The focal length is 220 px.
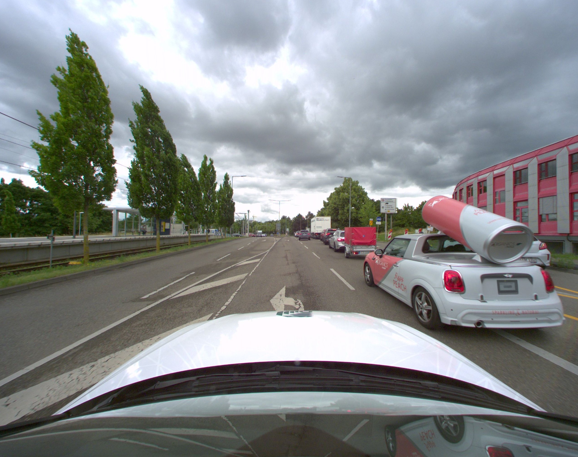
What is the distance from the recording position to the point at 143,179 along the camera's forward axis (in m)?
13.2

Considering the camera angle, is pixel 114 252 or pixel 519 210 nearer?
pixel 114 252

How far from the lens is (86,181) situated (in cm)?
990

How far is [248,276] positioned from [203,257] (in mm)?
5979

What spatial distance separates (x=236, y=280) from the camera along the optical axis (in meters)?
6.70

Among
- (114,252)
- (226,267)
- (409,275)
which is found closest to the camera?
(409,275)

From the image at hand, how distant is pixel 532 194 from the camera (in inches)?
720

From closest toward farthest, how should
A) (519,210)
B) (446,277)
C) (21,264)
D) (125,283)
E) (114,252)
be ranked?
(446,277) → (125,283) → (21,264) → (114,252) → (519,210)

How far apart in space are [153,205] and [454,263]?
55.3 ft

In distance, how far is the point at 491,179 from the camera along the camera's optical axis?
2248 centimetres

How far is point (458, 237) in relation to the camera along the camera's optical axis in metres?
3.38

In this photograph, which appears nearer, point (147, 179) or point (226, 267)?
point (226, 267)

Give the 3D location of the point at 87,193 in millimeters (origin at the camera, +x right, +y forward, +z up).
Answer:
(-8153, 8980, 1383)

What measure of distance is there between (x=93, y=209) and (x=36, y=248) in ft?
22.3

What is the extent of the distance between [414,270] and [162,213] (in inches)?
605

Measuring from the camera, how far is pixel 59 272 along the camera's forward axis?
24.6 ft

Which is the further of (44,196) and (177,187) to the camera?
(44,196)

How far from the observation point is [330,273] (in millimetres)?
7394

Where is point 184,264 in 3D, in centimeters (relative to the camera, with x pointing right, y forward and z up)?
(-470, 990, -160)

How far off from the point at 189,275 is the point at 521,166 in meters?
27.7

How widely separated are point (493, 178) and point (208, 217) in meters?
30.4

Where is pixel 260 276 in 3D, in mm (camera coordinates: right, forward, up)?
(-943, 7336, -1581)

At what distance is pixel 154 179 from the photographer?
14250 millimetres
